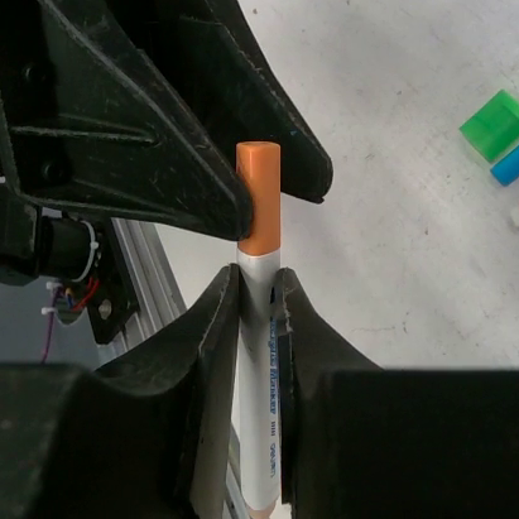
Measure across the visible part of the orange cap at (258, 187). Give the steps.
Actual size ≈ 3.1 cm
Opposite edges: (258, 142), (258, 255)
Size in pixels = 255 - 142 = 113 px
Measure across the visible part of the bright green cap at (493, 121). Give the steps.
Actual size ≈ 2.5 cm
Opposite edges: (482, 109), (512, 142)
Size in pixels = √((512 - 482)² + (142 - 109)²) = 45 px
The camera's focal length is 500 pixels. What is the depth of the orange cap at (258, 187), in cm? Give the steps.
Distance from the camera = focal length × actual size / size in pixels = 500 × 3.1 / 113 = 13.7 cm
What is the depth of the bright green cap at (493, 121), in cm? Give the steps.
Distance from the camera = focal length × actual size / size in pixels = 500 × 2.5 / 45 = 27.8 cm
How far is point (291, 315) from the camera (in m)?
0.10
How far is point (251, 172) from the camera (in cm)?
12.9
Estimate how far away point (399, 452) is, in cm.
3.1
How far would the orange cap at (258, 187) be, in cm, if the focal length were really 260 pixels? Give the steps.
Distance from the camera = focal length × actual size / size in pixels = 260 × 3.1 / 113 = 7.1 cm
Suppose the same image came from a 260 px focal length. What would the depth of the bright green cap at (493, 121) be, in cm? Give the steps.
Distance from the camera = focal length × actual size / size in pixels = 260 × 2.5 / 45 = 14.4 cm
